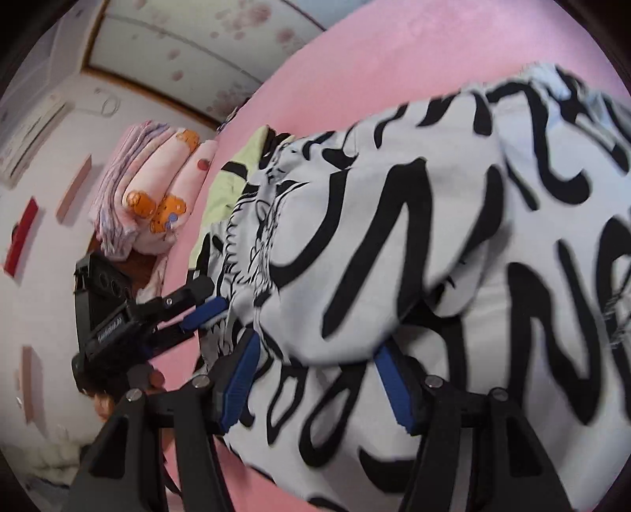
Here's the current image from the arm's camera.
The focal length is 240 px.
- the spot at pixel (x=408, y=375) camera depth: 7.9 centimetres.
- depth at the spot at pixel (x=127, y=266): 106.6 centimetres.
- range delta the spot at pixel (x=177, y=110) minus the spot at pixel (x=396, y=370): 145.3 centimetres.
